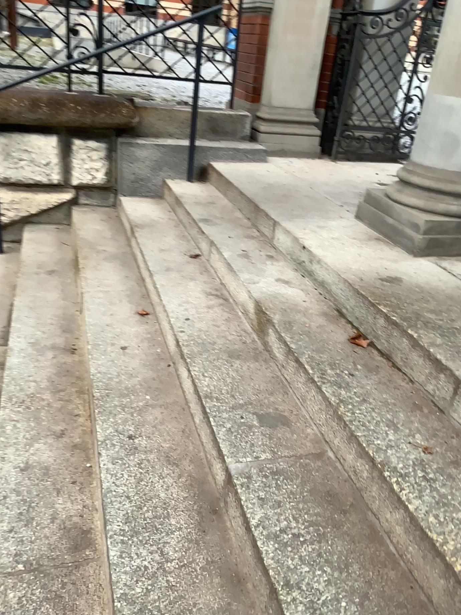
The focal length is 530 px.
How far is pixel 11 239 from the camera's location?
387 cm

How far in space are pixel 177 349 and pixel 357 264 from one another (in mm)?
851

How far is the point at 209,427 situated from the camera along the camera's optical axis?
1.70m

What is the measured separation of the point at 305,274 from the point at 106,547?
57.0 inches

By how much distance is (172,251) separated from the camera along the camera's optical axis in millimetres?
2963

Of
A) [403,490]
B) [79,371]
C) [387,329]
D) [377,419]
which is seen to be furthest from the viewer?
[79,371]

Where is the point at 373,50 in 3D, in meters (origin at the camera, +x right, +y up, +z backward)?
(1.14, 2.04, -4.21)

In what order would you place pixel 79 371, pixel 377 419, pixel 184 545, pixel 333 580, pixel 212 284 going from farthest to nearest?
pixel 212 284
pixel 79 371
pixel 377 419
pixel 184 545
pixel 333 580

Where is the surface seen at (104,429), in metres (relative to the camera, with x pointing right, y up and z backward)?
(-0.43, -0.41, -1.81)

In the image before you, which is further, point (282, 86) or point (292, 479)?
point (282, 86)

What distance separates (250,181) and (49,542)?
2.49 metres

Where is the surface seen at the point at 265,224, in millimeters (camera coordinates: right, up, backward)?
(191, 461, -2941)

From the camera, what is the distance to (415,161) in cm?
248

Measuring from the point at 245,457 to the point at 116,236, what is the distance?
7.39 ft

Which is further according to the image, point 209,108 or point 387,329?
point 209,108

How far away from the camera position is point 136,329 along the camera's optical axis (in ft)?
7.92

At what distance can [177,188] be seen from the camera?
358 centimetres

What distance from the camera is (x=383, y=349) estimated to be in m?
1.86

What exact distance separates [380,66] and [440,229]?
2.56m

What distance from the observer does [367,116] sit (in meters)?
4.44

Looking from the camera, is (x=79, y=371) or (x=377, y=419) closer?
(x=377, y=419)

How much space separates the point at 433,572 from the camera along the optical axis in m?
1.15

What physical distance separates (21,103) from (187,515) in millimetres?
3073
